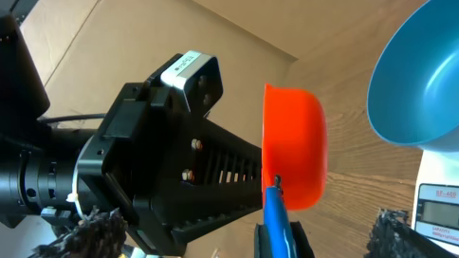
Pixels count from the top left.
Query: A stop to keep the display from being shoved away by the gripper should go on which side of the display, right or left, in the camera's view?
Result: Right.
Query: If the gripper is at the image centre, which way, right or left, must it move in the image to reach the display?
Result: Right.
